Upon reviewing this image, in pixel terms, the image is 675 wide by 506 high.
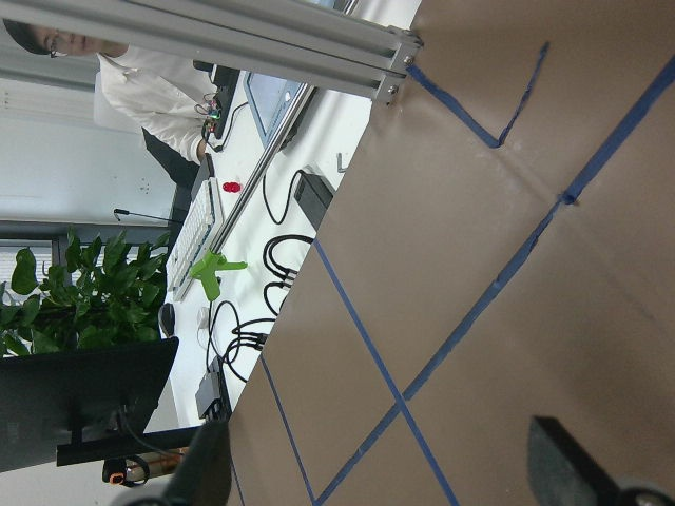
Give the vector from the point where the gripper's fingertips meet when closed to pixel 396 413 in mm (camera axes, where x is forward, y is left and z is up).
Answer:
(326, -44, -102)

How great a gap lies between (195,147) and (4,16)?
1.296 m

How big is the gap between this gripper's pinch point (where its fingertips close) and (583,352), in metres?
0.223

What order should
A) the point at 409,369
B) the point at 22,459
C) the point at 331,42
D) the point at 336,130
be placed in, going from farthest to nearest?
the point at 22,459
the point at 336,130
the point at 409,369
the point at 331,42

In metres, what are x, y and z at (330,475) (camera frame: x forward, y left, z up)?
(0.588, 0.011, -0.268)

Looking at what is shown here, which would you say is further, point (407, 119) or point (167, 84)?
point (167, 84)

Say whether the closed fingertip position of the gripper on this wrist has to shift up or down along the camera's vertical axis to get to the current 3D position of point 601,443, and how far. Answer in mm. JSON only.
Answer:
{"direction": "down", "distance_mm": 64}

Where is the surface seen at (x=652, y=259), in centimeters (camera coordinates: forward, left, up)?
(28.9, -18.5, -0.4)

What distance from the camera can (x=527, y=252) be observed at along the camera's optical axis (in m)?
0.361

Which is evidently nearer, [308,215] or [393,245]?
[393,245]

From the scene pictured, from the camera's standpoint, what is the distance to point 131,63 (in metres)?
1.405

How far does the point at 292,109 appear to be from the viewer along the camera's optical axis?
0.732m

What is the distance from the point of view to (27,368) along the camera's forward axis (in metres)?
0.799

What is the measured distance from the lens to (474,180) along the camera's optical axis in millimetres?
405

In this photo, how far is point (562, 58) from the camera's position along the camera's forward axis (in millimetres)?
339

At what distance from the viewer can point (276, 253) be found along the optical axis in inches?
33.65

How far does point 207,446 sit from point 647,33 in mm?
329

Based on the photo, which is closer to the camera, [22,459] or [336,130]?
[336,130]

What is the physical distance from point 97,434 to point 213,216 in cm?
53.3

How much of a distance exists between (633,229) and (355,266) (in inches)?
11.70

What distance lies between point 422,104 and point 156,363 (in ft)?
2.412

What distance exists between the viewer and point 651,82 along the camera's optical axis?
11.44 inches

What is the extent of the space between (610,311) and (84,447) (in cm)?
101.3

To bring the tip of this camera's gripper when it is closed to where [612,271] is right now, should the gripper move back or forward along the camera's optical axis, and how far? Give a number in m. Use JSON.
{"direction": "forward", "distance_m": 0.149}

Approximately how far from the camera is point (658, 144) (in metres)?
0.287

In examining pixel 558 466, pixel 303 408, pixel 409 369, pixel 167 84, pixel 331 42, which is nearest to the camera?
pixel 558 466

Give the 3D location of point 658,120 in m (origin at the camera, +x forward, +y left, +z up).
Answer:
(0.287, -0.188, 0.078)
